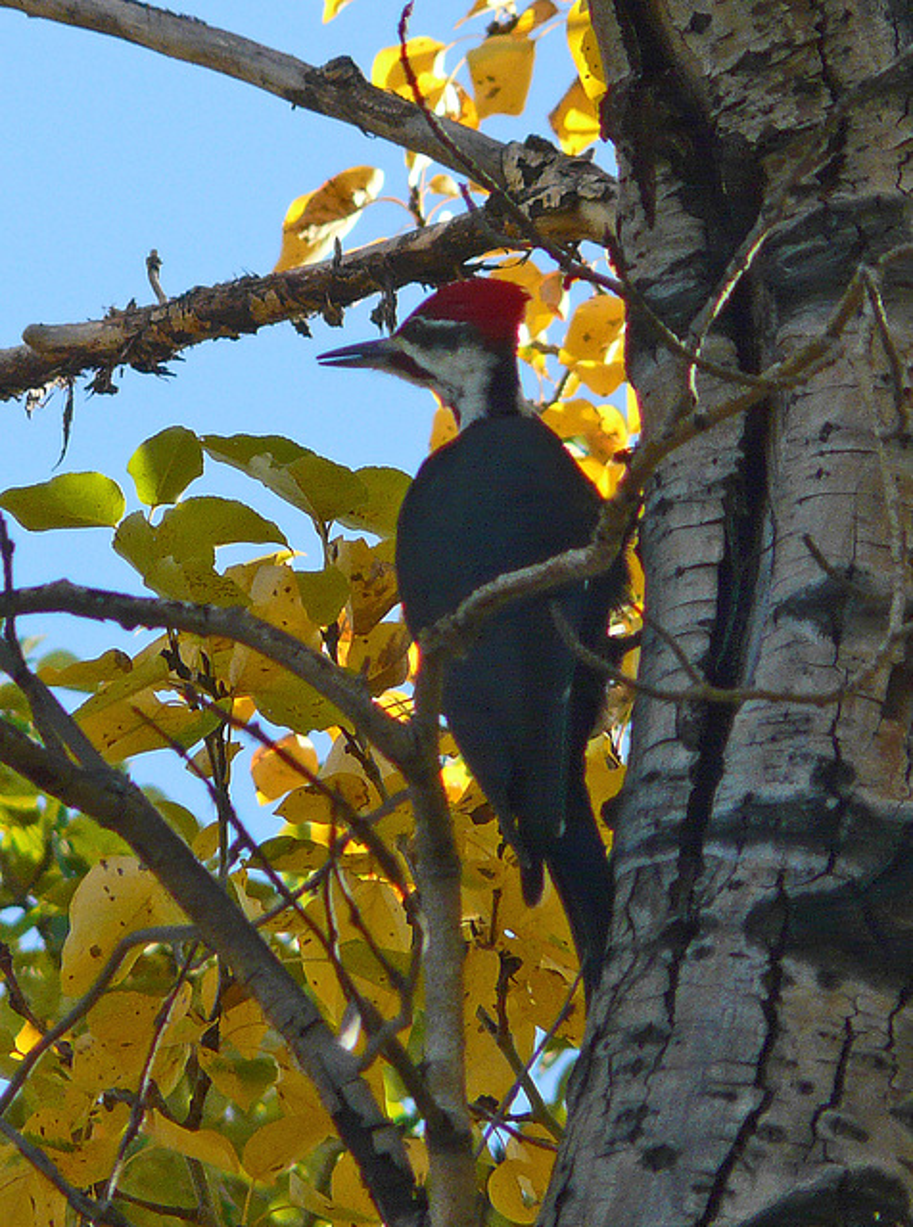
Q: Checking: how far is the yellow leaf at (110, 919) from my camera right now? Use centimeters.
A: 112.2 centimeters.
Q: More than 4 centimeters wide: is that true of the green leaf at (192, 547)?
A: Yes.
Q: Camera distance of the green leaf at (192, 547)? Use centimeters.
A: 117.1 centimeters.
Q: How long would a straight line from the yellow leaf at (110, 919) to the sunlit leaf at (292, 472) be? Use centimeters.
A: 25.6 centimeters.
